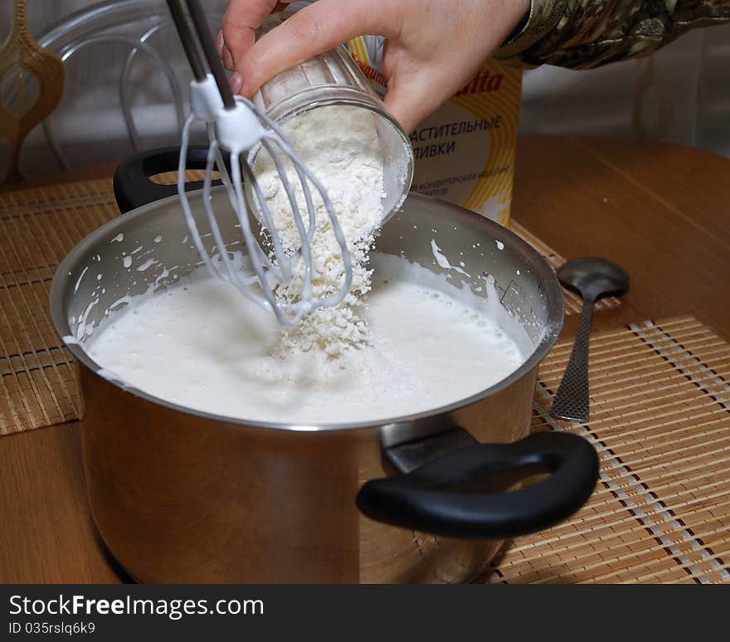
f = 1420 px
(1) Verify: width of the glass measuring cup > 1 in? Return a boolean.
Solution: True
(2) how long the glass measuring cup is (inches)? Number only.
Solution: 4
(3) Would a ruler show the yellow product box as wider than 2 in? Return a boolean.
Solution: True
(4) In the real world, how wide is the stainless steel pot (inches)? Number only.
Solution: 8
(5) If you measured straight from the glass measuring cup at (338, 91) to the stainless steel pot at (328, 469) with a ruler, what would you get (inches)? Number only.
Solution: 7
